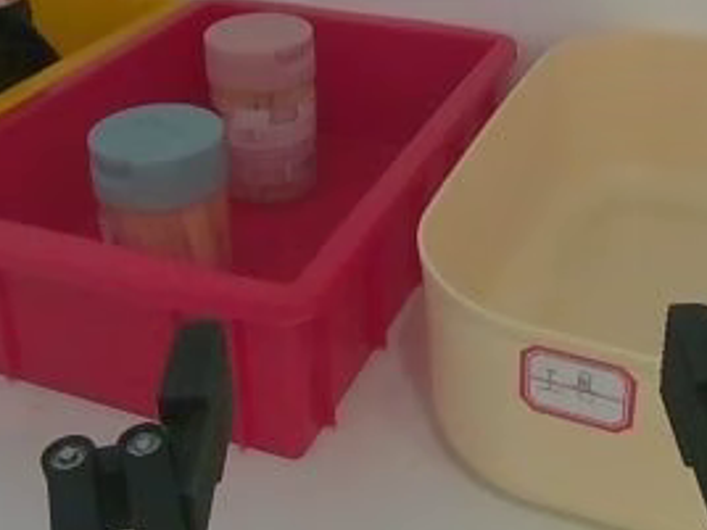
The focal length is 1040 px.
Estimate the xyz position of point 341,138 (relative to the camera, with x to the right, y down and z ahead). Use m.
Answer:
(-0.006, -0.066, 0.535)

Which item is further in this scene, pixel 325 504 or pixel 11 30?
pixel 11 30

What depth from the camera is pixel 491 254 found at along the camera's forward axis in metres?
0.413

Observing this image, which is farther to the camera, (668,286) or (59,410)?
(668,286)

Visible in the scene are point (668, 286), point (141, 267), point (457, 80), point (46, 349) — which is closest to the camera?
point (141, 267)

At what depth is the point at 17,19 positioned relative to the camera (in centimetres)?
49.9

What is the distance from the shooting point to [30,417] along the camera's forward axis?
377 mm

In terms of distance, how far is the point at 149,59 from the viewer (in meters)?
0.496

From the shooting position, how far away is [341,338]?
361 millimetres

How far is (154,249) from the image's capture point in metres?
0.378

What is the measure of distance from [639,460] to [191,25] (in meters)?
0.331

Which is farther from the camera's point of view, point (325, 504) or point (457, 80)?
point (457, 80)

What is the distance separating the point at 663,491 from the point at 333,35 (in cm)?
29.7

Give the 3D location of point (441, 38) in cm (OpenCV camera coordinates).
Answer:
(4.3, -11.0, 49.2)

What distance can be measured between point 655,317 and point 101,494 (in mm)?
312

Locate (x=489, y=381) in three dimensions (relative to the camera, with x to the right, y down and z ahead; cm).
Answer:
(3.9, 3.3, 30.5)

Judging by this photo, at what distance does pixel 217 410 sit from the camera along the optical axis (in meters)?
0.163

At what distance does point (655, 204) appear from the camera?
0.483 meters

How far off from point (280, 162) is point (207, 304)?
6.65 inches

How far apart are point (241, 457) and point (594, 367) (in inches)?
5.18

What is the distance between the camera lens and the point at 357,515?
339 millimetres

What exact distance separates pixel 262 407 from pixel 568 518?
103mm

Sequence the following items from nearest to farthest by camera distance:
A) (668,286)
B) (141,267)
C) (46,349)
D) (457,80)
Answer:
(141,267), (46,349), (668,286), (457,80)
